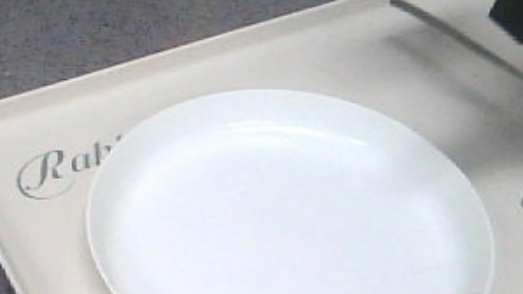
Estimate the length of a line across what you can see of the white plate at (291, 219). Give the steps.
Actual span ≈ 18.2 cm
Edge pixels: (89, 229), (492, 246)
Span in pixels = √((492 - 89)² + (246 - 229)²) = 403 px
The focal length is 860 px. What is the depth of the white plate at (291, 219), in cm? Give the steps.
Depth = focal length · actual span / span in pixels = 860 · 18.2 / 403 = 38.8 cm
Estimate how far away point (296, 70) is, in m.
0.50
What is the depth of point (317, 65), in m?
0.50
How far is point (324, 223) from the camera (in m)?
0.41
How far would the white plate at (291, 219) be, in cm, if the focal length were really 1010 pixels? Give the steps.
Depth = focal length · actual span / span in pixels = 1010 · 18.2 / 403 = 45.6 cm
